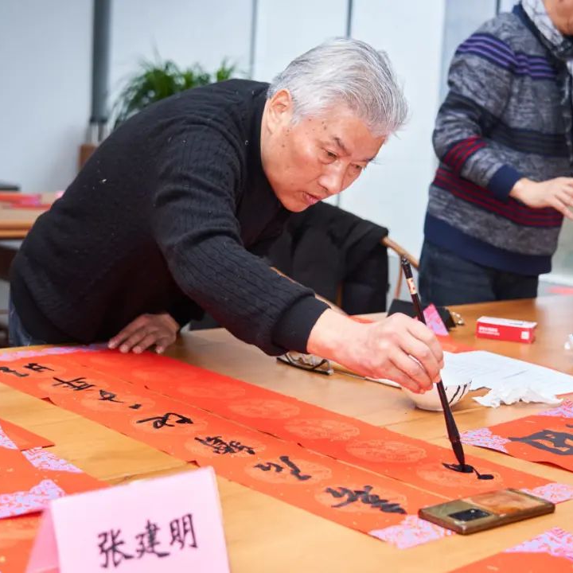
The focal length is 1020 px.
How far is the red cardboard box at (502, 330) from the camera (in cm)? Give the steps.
Opposite edges: (475, 326), (535, 333)
True size: about 12.0 cm
Size in the image = sqrt((535 - 475)^2 + (333 - 326)^2) = 60 px
Depth = focal length * true size / size in the image = 1020 * 12.0 / 60 = 204.0 cm
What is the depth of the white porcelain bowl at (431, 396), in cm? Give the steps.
Opposite edges: (413, 404), (470, 381)
True size: about 9.0 cm
Size in the image = sqrt((470 - 413)^2 + (404 - 381)^2) = 61 px
Depth = focal length * true size / size in the image = 1020 * 9.0 / 61 = 150.5 cm
